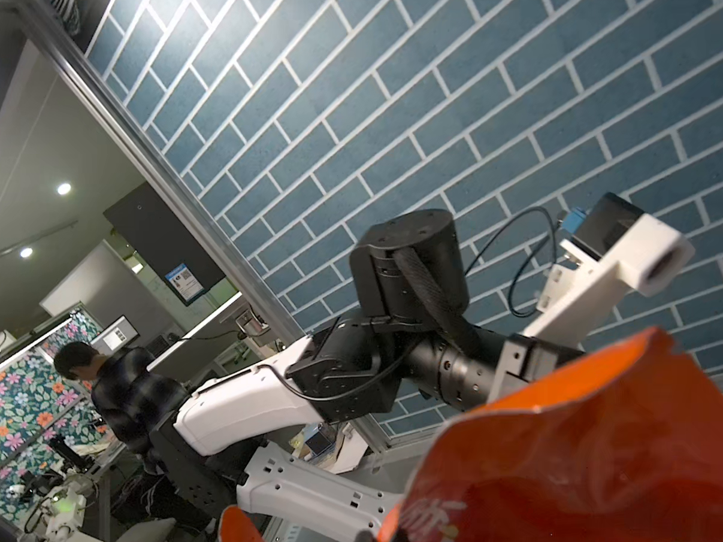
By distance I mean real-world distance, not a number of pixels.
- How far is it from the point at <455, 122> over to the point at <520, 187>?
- Roughly 4.5 inches.
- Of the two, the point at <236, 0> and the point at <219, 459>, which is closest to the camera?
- The point at <219, 459> is closer to the camera.
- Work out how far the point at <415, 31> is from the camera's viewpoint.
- About 19.3 inches from the camera.
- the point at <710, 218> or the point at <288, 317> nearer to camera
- The nearer one is the point at <710, 218>.
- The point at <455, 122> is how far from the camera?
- 20.5 inches or so.
